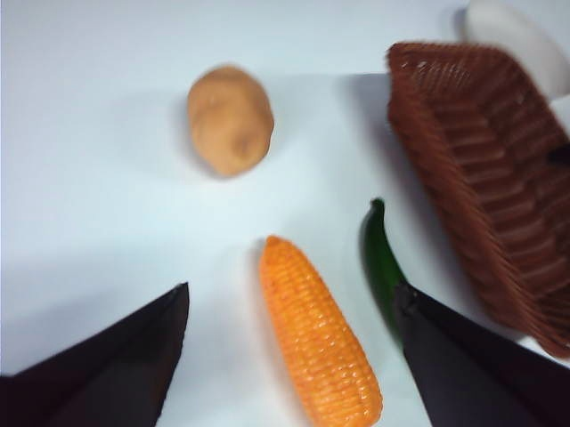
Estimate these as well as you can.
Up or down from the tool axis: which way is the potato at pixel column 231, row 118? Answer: Up
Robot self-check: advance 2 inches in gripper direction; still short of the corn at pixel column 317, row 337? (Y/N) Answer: Y
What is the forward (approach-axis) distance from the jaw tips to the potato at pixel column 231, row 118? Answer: 17.3 centimetres
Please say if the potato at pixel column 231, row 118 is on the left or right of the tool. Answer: Left
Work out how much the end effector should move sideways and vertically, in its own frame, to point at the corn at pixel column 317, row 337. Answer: 1.5 centimetres to the right and 7.8 centimetres down
